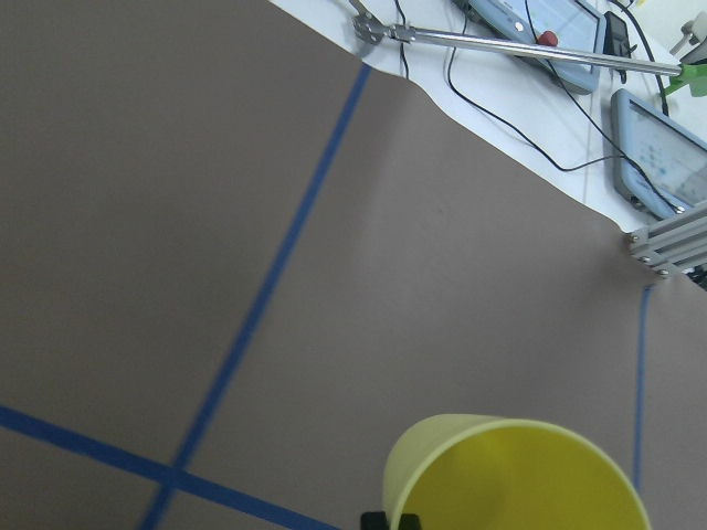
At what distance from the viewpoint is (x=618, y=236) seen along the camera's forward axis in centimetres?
58.9

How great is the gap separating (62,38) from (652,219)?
830 millimetres

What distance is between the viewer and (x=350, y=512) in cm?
34.4

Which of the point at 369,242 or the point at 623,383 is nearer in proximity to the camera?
the point at 369,242

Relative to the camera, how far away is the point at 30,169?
324 millimetres

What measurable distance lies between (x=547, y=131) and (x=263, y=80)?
51.3cm

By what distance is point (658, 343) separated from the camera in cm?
56.3

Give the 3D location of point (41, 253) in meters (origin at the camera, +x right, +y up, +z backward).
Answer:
(-0.189, 0.009, -0.310)

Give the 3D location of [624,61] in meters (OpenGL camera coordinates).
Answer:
(0.443, 0.339, -0.837)

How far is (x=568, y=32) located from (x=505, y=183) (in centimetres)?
49.5

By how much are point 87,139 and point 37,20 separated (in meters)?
0.100

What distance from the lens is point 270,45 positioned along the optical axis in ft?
1.481

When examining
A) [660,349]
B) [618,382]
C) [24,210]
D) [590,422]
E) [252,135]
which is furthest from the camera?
[660,349]

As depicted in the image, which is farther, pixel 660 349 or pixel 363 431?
pixel 660 349

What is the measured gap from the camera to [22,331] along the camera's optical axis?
0.957 ft

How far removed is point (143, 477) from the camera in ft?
0.968

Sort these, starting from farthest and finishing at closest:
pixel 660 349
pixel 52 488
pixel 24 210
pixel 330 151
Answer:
pixel 660 349, pixel 330 151, pixel 24 210, pixel 52 488

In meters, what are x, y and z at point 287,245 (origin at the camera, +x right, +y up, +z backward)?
(-0.050, 0.017, -0.391)

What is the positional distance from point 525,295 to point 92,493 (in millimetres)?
386

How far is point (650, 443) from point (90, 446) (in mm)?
496

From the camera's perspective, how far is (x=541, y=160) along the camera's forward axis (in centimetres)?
75.4

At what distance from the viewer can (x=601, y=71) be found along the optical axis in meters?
0.919

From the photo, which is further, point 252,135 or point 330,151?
point 330,151
